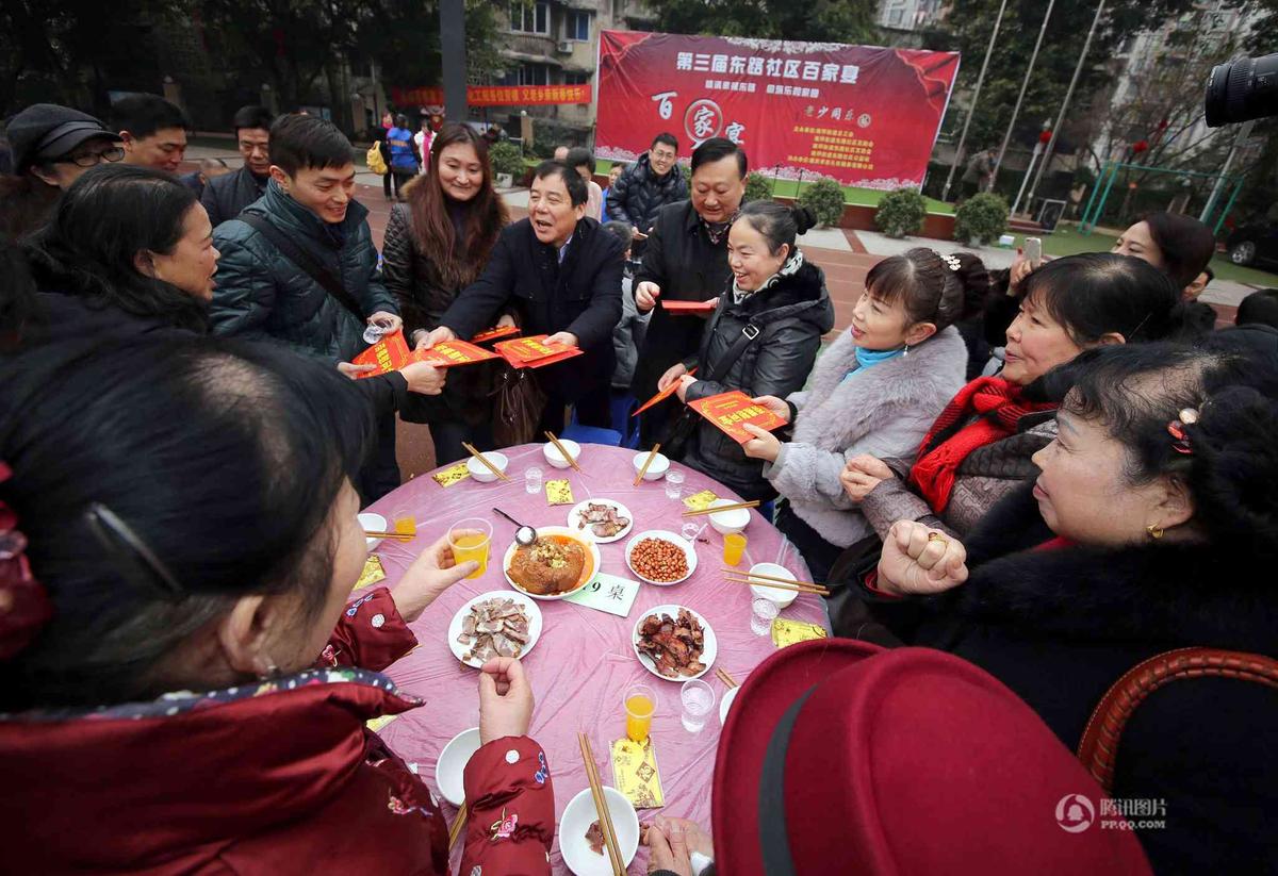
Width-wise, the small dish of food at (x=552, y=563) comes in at 0.2 meters.
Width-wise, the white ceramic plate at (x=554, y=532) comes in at 0.2 meters.
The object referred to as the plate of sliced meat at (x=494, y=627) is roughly 0.2 meters long.
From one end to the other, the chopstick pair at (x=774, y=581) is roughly 0.2 meters.
